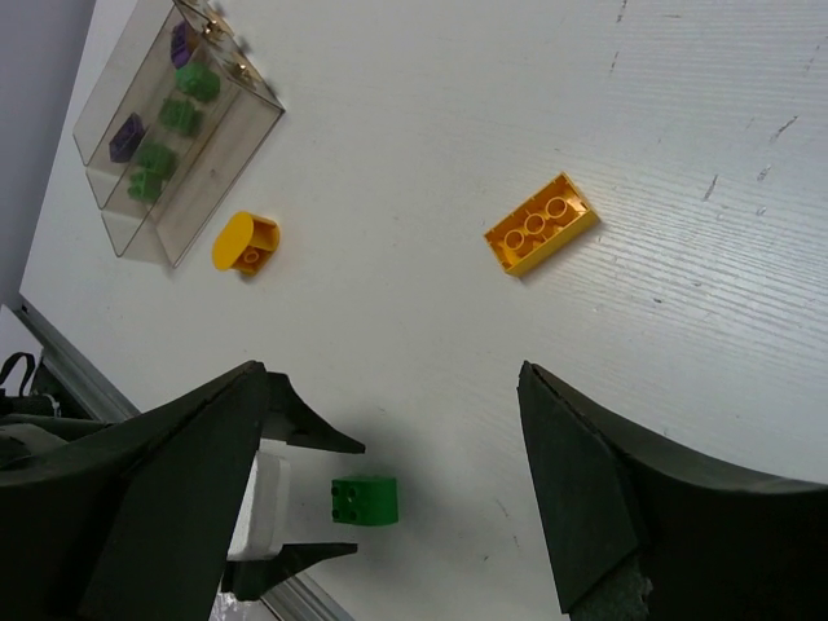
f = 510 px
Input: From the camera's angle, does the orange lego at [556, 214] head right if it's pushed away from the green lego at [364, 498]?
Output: yes
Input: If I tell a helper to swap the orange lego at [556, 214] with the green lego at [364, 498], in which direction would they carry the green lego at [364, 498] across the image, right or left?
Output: right
